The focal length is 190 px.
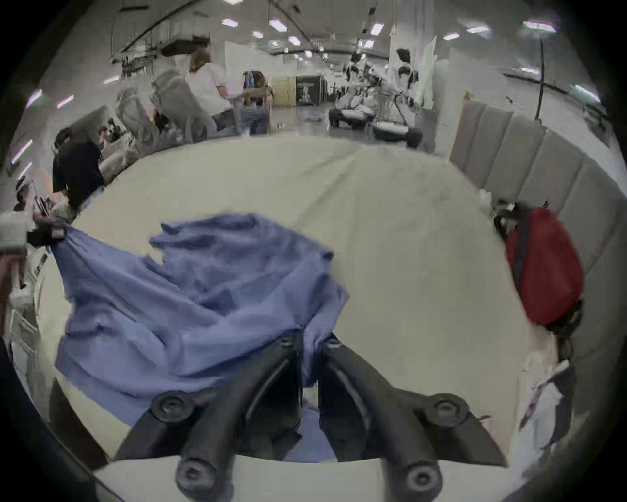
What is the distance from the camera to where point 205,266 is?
23.4 centimetres

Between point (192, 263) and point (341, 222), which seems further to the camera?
point (341, 222)

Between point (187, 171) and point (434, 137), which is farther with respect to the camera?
point (434, 137)

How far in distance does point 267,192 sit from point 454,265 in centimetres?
41.0

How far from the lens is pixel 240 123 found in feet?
3.759

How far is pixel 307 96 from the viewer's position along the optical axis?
16.201 ft

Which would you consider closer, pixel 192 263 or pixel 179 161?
pixel 192 263

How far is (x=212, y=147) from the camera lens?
70.6 centimetres

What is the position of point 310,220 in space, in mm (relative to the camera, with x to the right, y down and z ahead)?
(-6, -55, 333)

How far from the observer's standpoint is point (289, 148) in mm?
613

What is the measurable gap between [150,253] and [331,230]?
348 millimetres

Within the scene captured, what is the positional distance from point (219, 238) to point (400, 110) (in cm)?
288.9

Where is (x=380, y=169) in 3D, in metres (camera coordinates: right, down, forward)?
(0.202, -0.246, 0.505)

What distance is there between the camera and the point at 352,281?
0.252m

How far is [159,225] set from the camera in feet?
1.082

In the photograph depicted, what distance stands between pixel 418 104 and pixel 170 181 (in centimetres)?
336.2

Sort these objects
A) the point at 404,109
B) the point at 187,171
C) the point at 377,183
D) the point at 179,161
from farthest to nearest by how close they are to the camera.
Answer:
the point at 404,109 > the point at 179,161 > the point at 187,171 > the point at 377,183

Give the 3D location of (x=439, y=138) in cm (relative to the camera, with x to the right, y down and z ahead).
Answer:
(181.6, -163.3, 196.1)

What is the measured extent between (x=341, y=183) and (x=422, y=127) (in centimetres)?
329.4

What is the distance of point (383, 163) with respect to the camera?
1.778 feet

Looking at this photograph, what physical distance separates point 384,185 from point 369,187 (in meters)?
0.052

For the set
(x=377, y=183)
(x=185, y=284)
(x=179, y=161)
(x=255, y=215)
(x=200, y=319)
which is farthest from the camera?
(x=179, y=161)

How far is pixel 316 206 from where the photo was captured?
363mm
